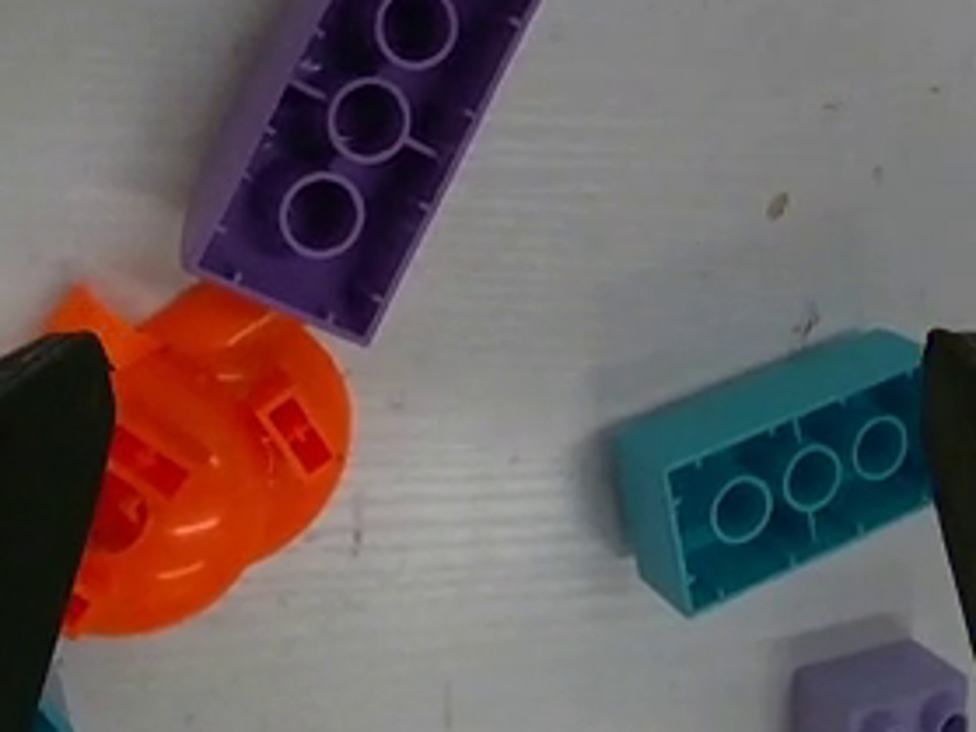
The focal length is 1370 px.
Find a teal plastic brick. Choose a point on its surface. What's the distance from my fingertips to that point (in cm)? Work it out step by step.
Where the fingertips would meet: pixel (505, 362), depth ≈ 14.9 cm
Teal plastic brick: pixel (771, 471), depth ≈ 25.5 cm
Ahead = object depth − fingertip depth = 25.5 − 14.9 = 10.6 cm
Right of the fingertips ≈ 4.5 cm
Down from the fingertips ≈ 3.2 cm
Distance = √(ahead² + right² + down²) = √(10.6² + 4.5² + 3.2²) = 12.0 cm
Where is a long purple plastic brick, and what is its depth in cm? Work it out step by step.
Position in the image: (351, 124)
Edge pixels: (259, 64), (459, 164)
Size in the image = √((459 − 259)² + (164 − 64)²) = 224 px
Real size ≈ 3.4 cm
Depth = focal length × real size ÷ size in the image = 1370 × 3.4 ÷ 224 = 20.8 cm
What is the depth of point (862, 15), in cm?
26.9
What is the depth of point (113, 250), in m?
0.215
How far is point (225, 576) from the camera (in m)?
0.217
